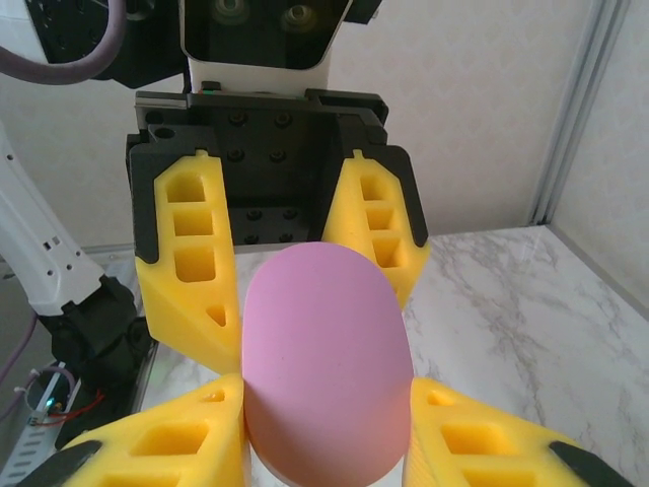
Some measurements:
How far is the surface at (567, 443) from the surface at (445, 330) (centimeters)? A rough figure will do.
~53cm

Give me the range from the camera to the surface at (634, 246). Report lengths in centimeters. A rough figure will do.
~63cm

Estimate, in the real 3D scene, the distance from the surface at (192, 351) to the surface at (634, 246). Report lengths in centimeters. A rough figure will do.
~74cm

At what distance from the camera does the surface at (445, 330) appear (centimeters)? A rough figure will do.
~57cm

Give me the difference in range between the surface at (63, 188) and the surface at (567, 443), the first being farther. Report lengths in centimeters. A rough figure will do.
~62cm

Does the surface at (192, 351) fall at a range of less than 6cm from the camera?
No

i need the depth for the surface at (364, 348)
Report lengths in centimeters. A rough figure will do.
~9cm

